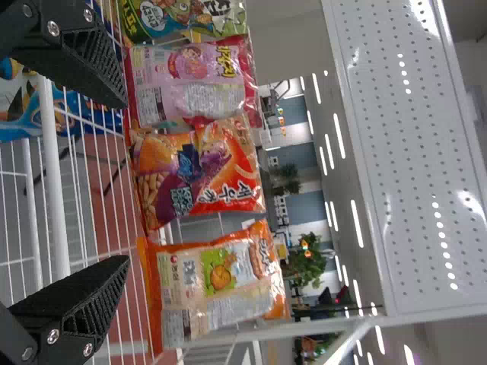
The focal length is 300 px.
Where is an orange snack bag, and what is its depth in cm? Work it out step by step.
Pixel: (208, 287)
Edges: (146, 296), (281, 275)
Span in the image = √((281 − 146)² + (296 − 275)²) = 137 px
Actual span ≈ 21.5 cm
Distance from the camera = focal length × actual span / span in the image = 300 × 21.5 / 137 = 47.1 cm
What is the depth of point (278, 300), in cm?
49.6
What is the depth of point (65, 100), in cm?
44.5
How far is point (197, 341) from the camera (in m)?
0.495
